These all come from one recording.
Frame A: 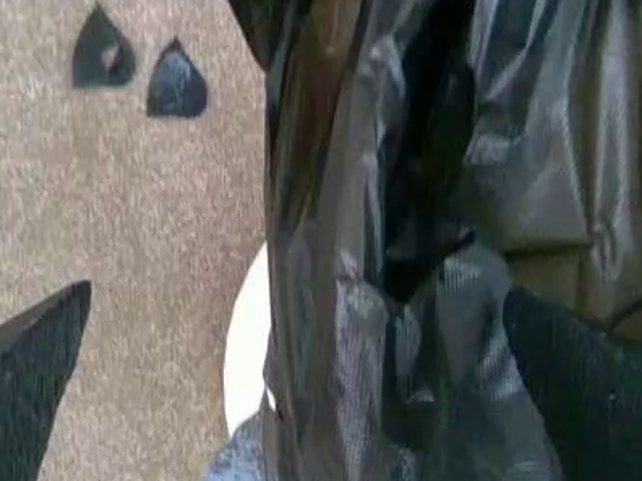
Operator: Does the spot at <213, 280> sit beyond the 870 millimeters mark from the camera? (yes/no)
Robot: no
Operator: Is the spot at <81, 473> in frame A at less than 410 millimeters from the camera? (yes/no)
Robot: yes
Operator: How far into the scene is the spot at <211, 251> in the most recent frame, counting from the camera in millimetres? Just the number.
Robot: 384
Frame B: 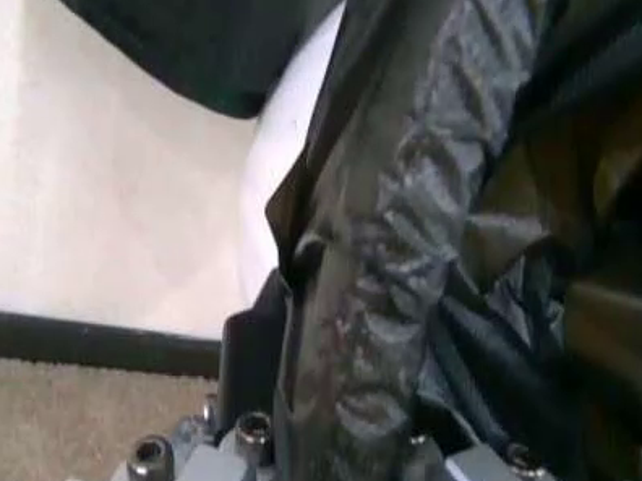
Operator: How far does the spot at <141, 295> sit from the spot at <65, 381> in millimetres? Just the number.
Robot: 115
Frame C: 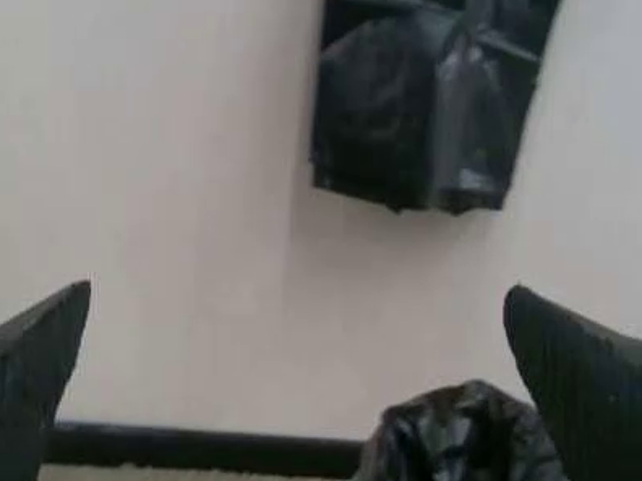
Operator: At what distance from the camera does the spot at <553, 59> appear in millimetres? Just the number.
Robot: 668
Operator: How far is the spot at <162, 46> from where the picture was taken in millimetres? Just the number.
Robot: 554
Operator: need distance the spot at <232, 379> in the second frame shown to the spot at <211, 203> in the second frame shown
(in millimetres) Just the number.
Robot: 379
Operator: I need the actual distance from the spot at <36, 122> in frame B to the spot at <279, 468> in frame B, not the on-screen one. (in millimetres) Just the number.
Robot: 364
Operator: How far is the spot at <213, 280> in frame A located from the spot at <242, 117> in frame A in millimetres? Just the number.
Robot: 100
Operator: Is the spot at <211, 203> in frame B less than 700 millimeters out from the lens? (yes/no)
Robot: yes
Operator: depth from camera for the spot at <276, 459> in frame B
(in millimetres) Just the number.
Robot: 93
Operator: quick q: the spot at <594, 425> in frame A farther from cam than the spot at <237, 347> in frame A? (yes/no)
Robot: no
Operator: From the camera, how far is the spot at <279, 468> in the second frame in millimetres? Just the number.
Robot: 90
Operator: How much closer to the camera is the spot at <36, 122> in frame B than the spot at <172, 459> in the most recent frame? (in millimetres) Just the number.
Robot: 332
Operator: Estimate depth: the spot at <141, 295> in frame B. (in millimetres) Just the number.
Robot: 527
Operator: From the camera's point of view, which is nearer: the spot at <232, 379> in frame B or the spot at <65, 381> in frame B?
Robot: spot at <232, 379> in frame B
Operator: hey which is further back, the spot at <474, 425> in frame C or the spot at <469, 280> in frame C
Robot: spot at <469, 280> in frame C
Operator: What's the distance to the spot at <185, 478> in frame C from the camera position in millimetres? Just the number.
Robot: 701
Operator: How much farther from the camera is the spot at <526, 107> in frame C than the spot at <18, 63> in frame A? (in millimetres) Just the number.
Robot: 289
